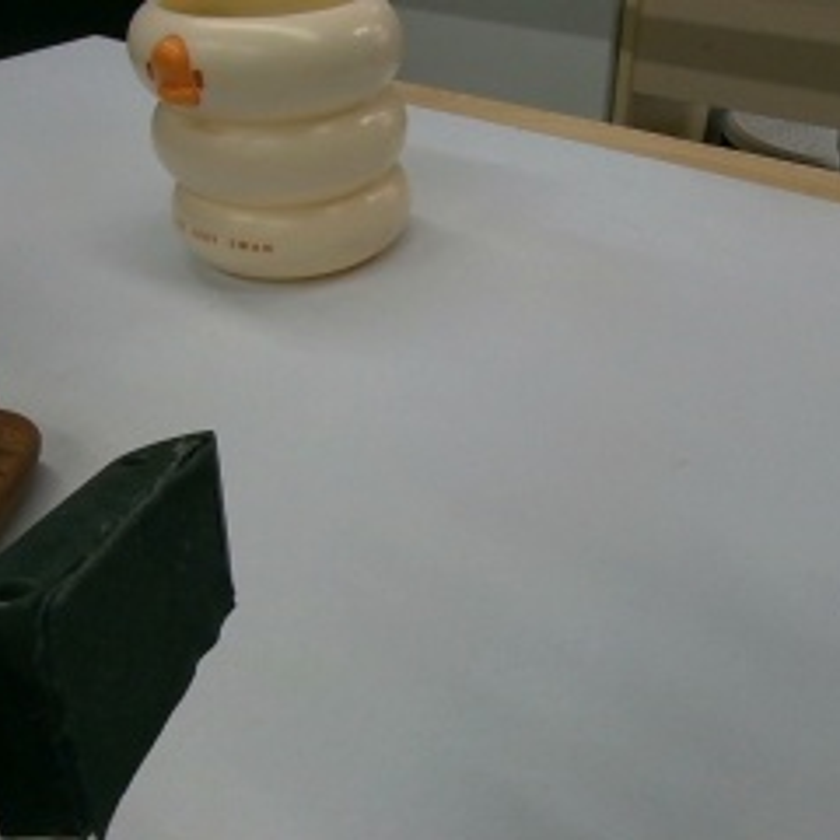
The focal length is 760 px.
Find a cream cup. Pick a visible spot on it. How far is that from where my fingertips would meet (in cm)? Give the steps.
Where the fingertips would meet: pixel (537, 464), depth: about 11.2 cm
Cream cup: pixel (239, 61), depth: about 25.5 cm
Forward = object depth - fingertip depth = 25.5 - 11.2 = 14.3 cm
Right of the fingertips: about -8.9 cm
Down from the fingertips: about -12.7 cm
Total distance = sqrt(forward^2 + right^2 + down^2) = sqrt(14.3^2 + (-8.9)^2 + (-12.7)^2) = 21.1 cm
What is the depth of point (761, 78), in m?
1.33
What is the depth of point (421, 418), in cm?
24.8
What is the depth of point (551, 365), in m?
0.27
